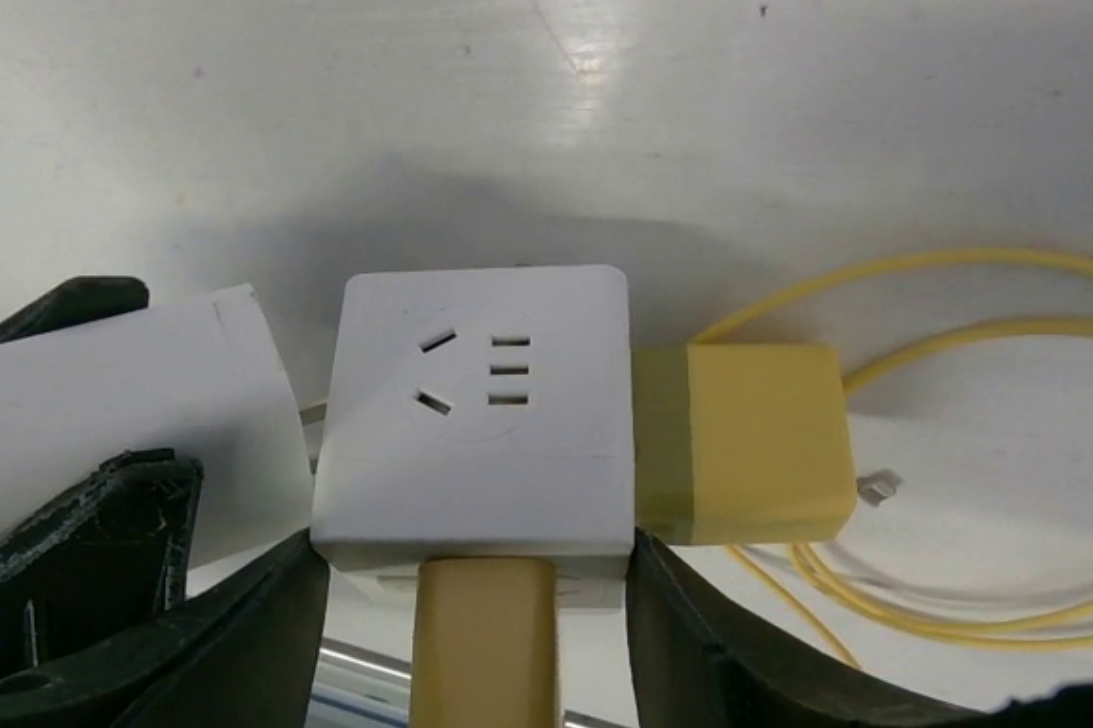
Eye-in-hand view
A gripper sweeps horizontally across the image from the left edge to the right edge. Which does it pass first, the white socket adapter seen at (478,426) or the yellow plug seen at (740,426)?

the white socket adapter

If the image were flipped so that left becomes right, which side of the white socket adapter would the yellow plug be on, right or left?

left

